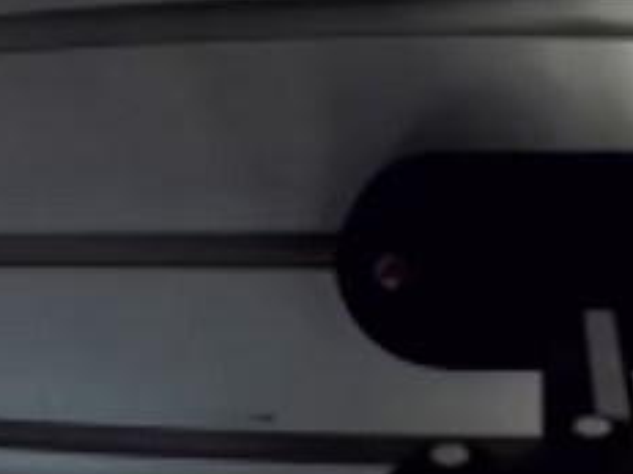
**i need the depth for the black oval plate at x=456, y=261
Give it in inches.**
8 in

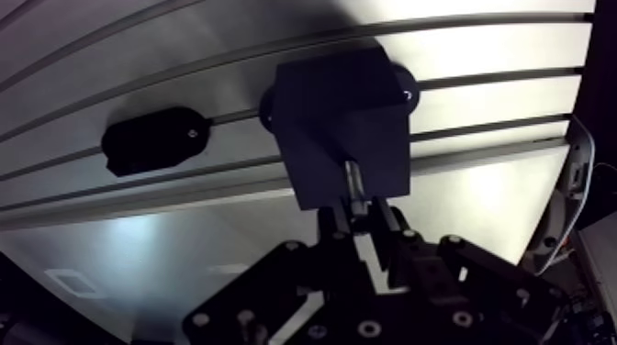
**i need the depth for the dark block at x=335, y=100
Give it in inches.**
8 in

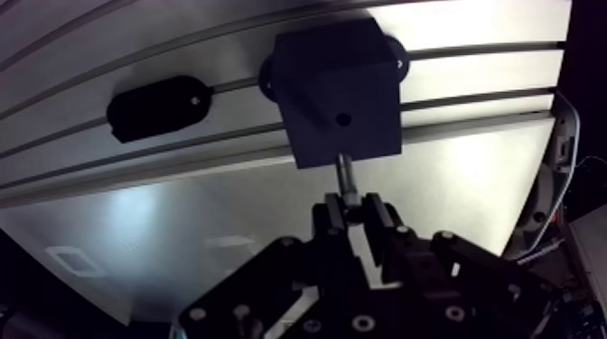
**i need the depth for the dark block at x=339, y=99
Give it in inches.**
8 in

